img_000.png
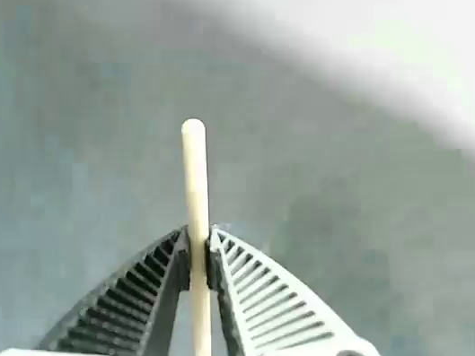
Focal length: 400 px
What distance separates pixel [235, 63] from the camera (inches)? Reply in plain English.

Close to 14.7 inches.

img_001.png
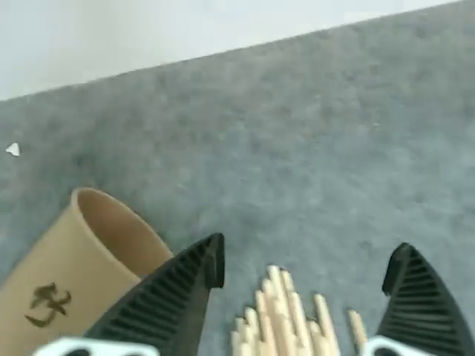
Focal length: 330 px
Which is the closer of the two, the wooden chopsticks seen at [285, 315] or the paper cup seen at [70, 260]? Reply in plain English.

The paper cup is in front.

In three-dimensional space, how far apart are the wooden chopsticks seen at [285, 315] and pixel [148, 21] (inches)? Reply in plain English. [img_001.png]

About 8.1 inches.

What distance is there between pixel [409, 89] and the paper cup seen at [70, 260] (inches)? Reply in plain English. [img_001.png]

I get 8.9 inches.

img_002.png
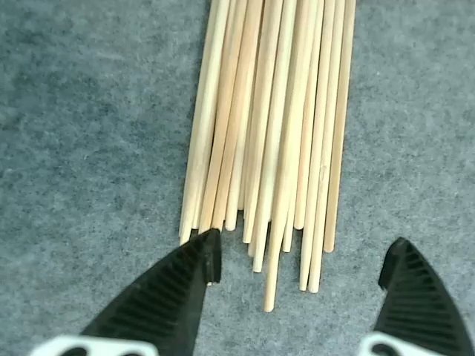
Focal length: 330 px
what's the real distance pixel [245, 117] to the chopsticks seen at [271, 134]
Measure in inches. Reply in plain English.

approx 0.6 inches

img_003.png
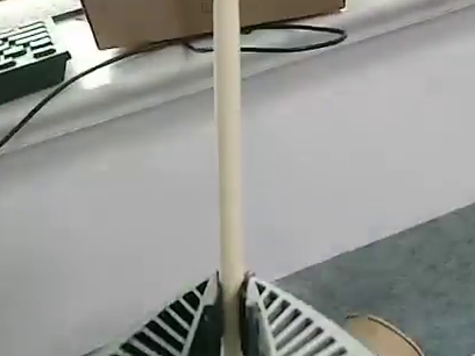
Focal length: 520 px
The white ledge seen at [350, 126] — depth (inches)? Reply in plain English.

Its depth is about 19.0 inches.

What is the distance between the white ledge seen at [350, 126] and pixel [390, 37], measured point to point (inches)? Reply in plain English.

Roughly 3.3 inches.

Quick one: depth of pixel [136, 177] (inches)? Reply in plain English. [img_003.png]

About 17.5 inches from the camera.

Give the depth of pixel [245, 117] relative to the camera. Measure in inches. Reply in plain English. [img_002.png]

The depth is 6.6 inches.

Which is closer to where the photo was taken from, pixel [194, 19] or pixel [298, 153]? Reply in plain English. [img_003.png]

pixel [194, 19]

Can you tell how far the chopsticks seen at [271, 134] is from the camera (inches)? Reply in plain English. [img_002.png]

6.5 inches, roughly.

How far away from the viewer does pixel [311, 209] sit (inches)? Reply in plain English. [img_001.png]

About 8.1 inches from the camera.

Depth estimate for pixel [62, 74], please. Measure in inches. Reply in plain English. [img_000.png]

The camera is 13.6 inches from pixel [62, 74].

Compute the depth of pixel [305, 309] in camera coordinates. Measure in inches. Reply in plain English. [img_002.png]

About 7.2 inches.

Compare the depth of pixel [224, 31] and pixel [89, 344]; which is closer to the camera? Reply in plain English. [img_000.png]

That would be pixel [89, 344].

